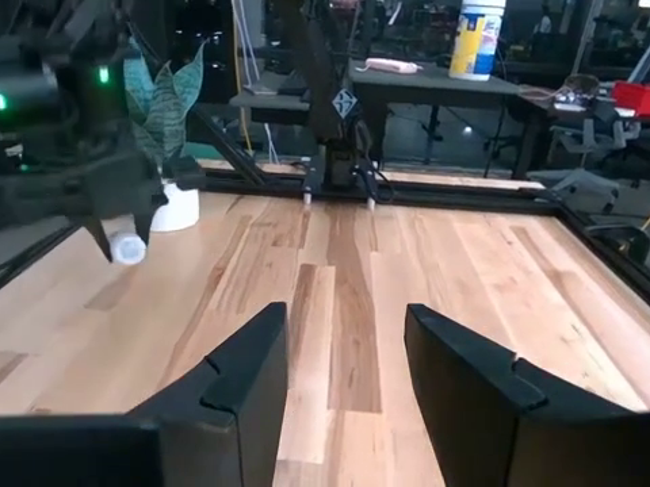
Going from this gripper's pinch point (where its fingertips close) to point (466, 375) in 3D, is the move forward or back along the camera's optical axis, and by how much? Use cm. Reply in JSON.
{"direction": "back", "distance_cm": 3.7}

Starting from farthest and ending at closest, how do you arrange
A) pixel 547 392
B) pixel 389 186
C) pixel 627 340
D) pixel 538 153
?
pixel 538 153, pixel 389 186, pixel 627 340, pixel 547 392

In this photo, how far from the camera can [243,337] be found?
8.3 centimetres

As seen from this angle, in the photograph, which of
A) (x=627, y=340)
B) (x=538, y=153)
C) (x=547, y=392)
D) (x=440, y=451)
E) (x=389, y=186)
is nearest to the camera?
(x=547, y=392)

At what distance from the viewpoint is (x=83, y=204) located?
0.389 metres

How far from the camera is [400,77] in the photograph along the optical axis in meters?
1.212

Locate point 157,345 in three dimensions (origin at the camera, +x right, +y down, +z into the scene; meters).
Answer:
(-0.154, 0.094, 0.396)

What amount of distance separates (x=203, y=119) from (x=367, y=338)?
1.464ft

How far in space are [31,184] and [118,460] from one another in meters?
0.431

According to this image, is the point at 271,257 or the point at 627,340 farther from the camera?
the point at 271,257

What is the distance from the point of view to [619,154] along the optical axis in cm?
343.1

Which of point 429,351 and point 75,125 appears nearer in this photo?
point 429,351

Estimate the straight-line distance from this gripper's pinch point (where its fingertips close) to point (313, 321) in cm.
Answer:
34.2

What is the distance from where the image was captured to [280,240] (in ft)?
1.986

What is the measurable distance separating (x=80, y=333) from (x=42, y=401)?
0.273 ft

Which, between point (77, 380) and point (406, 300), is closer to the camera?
point (77, 380)

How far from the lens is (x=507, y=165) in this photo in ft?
11.150

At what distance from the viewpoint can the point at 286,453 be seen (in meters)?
0.304

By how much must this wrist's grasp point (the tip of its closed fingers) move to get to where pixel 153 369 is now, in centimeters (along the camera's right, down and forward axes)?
(-15.4, 8.9, 25.8)

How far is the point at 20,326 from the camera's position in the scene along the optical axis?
407 millimetres

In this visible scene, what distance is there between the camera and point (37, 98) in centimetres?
33.6

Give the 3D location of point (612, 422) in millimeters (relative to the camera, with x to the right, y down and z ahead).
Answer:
(29, 18, 44)

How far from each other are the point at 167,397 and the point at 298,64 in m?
0.614

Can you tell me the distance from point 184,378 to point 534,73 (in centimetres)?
373.7

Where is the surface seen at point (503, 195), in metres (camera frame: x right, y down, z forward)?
(0.314, -0.085, 0.781)

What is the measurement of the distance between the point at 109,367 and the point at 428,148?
3554 millimetres

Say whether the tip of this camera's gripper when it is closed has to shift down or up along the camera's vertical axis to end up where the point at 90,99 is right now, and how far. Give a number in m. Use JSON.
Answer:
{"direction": "up", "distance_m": 0.144}
